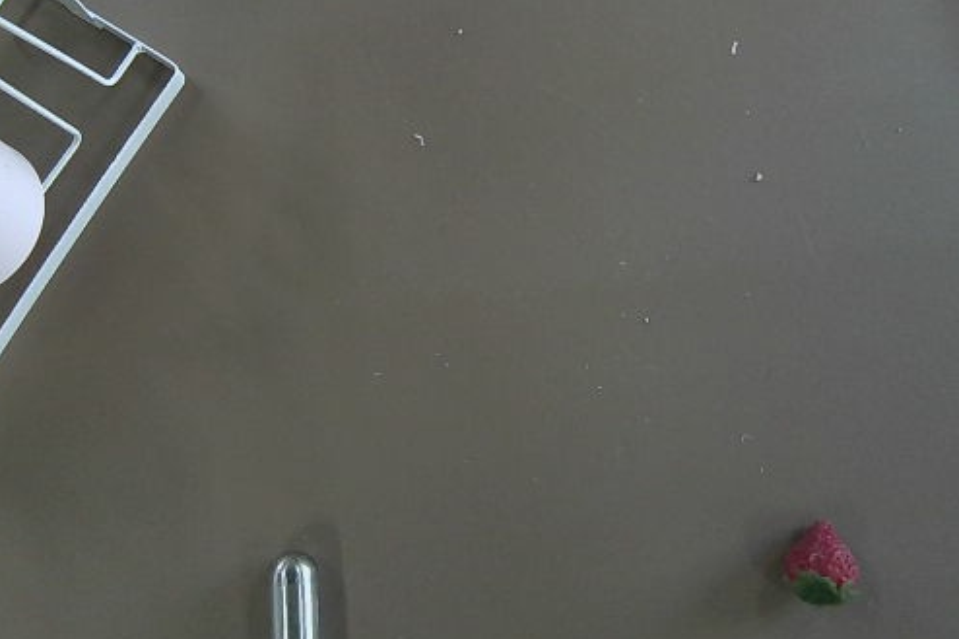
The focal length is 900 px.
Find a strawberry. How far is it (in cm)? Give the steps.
Pixel: (820, 568)
Opposite edges: (795, 589), (849, 548)
Size in pixels = sqrt((849 - 795)^2 + (589 - 548)^2) = 68 px
Actual size ≈ 3.2 cm
Distance from the camera = focal length * actual size / size in pixels = 900 * 3.2 / 68 = 42.4 cm
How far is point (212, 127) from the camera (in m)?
0.473
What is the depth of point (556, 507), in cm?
44.1
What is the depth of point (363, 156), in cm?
47.1
